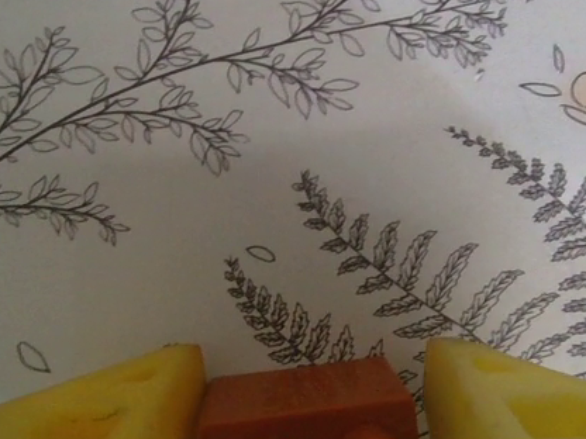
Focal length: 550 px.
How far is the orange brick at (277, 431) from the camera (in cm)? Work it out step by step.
True span ≈ 3.1 cm
Opposite edges: (199, 431), (417, 431)
Span in the image = 417 - 199 = 218 px
Distance from the camera = focal length · true span / span in the image = 550 · 3.1 / 218 = 7.8 cm
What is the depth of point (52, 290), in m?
0.094
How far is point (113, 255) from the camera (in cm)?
9.5
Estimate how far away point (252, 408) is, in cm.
8.1
